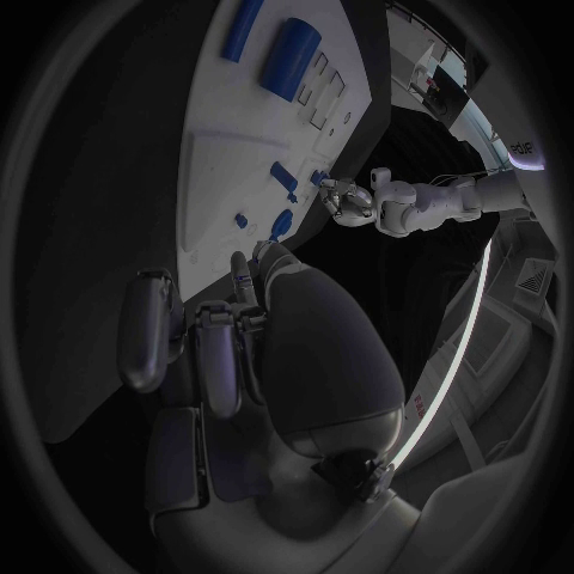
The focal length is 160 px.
[request] What's the depth of the spot at pixel 268,194 in this frame?
[reply] about 0.222 meters
[request] What's the extra depth of the spot at pixel 193,213 beyond the spot at pixel 185,181?
[reply] about 0.023 meters
[request] the spot at pixel 409,153 further than 0.5 meters from cam
Return a boolean.
[reply] true
[request] Find the depth of the spot at pixel 324,163.
[reply] about 0.307 meters
[request] please estimate depth for the spot at pixel 194,152
[reply] about 0.101 meters
[request] How far back from the lens is the spot at pixel 306,123?
[reply] about 0.185 meters
